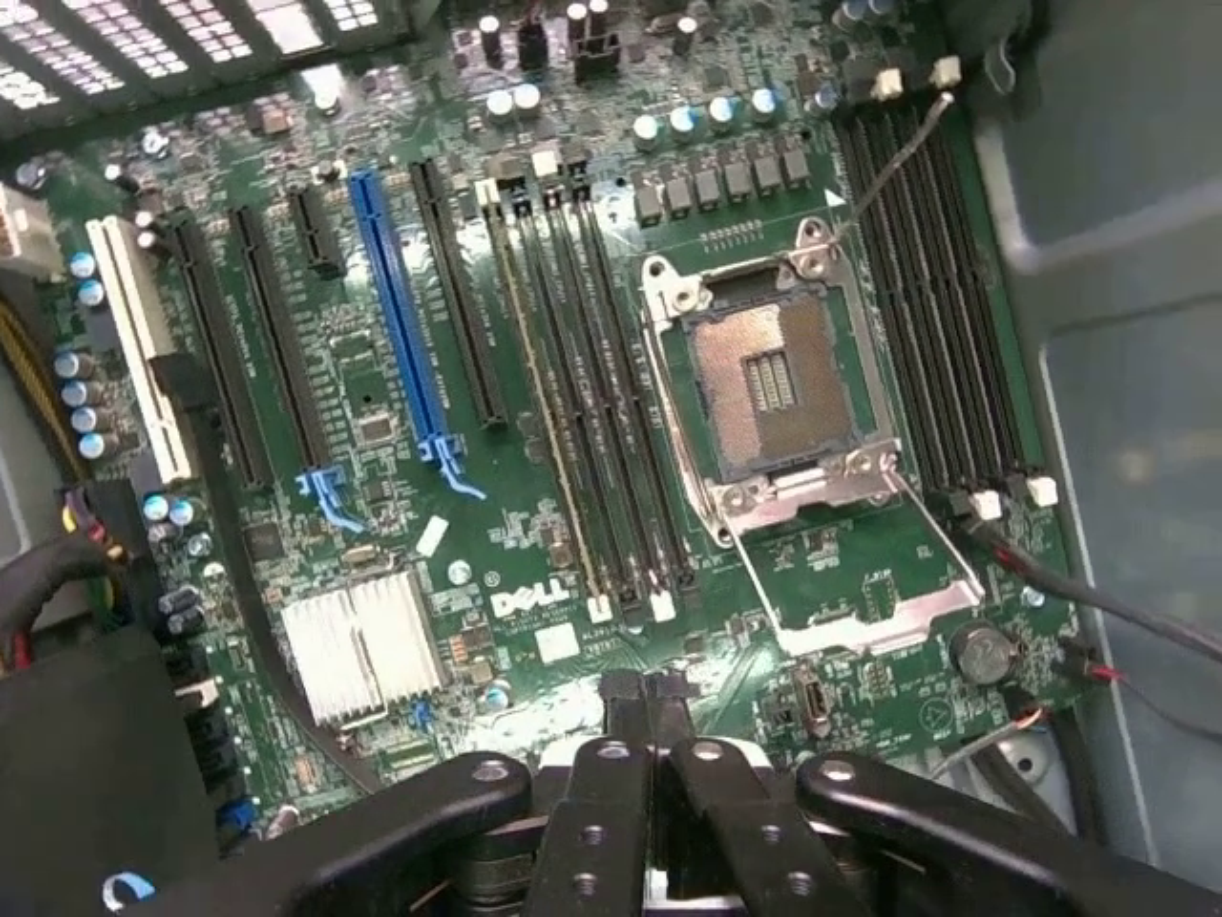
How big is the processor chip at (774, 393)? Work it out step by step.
Physical span: about 5.7 cm
Opposite edges: (752, 302), (792, 464)
Span in pixels = sqrt((792 - 752)^2 + (464 - 302)^2) = 167 px
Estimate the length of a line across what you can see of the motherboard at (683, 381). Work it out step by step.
Physical span: about 32.1 cm
Opposite edges: (95, 473), (1012, 330)
Span in pixels = sqrt((1012 - 95)^2 + (473 - 330)^2) = 928 px
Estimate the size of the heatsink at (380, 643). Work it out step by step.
Physical span: about 4.5 cm
Opposite edges: (298, 669), (428, 629)
Span in pixels = sqrt((428 - 298)^2 + (669 - 629)^2) = 136 px
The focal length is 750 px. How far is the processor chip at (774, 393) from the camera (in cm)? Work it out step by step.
Distance from the camera = focal length * physical span / span in pixels = 750 * 5.7 / 167 = 25.6 cm
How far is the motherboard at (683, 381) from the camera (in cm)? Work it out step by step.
Distance from the camera = focal length * physical span / span in pixels = 750 * 32.1 / 928 = 25.9 cm
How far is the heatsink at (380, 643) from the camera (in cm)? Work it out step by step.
Distance from the camera = focal length * physical span / span in pixels = 750 * 4.5 / 136 = 24.8 cm
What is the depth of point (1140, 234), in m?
0.206
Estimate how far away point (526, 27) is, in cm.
23.6
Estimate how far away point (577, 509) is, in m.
0.259
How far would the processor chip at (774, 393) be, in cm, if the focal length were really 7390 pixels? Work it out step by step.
Distance from the camera = focal length * physical span / span in pixels = 7390 * 5.7 / 167 = 252.2 cm
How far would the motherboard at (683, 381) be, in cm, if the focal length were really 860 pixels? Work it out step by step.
Distance from the camera = focal length * physical span / span in pixels = 860 * 32.1 / 928 = 29.7 cm
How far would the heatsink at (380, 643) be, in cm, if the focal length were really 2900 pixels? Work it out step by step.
Distance from the camera = focal length * physical span / span in pixels = 2900 * 4.5 / 136 = 96.0 cm
